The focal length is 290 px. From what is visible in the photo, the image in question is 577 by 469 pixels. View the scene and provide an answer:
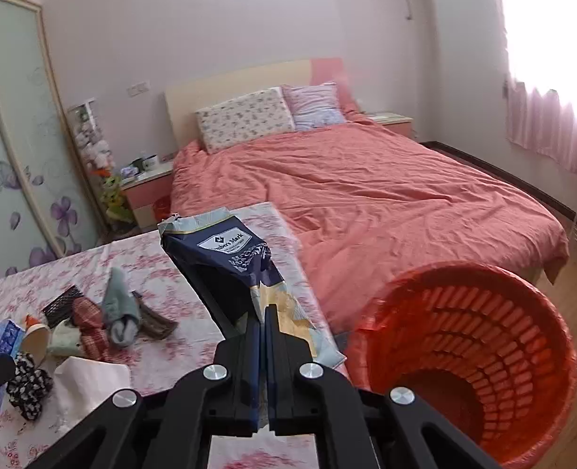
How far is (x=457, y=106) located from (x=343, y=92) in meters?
1.205

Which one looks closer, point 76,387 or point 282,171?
point 76,387

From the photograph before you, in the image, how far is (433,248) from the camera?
73.2 cm

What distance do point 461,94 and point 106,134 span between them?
3.180 metres

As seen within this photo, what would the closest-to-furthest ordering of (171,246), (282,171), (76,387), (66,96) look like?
1. (171,246)
2. (76,387)
3. (282,171)
4. (66,96)

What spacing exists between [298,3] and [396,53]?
1.042 m

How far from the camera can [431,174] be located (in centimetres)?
116.7

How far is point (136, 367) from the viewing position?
10.22 inches

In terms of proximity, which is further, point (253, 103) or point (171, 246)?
point (253, 103)

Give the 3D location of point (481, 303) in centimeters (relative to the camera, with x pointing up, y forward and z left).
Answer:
(-9.2, 33.4, -27.2)

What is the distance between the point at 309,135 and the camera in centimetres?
190.9

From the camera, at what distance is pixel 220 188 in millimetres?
1343

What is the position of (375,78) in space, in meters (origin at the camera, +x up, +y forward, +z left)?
(1.433, 2.340, -0.825)

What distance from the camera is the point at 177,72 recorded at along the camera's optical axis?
6.159 feet

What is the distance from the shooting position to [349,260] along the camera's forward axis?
0.747 metres

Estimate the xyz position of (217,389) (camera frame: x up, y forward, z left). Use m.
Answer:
(-0.042, 0.069, 0.018)

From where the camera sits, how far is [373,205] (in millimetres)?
1004

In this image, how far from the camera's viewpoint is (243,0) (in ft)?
5.666

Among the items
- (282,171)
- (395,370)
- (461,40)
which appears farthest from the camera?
(461,40)

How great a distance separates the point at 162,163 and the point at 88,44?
1241mm

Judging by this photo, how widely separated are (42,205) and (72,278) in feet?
4.793

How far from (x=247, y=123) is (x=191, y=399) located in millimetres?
2084

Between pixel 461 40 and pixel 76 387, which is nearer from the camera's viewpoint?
pixel 76 387
